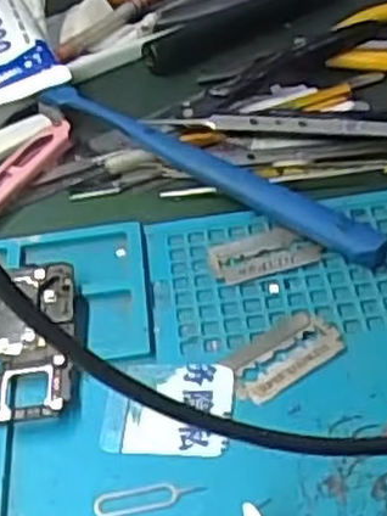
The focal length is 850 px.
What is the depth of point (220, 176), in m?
0.346
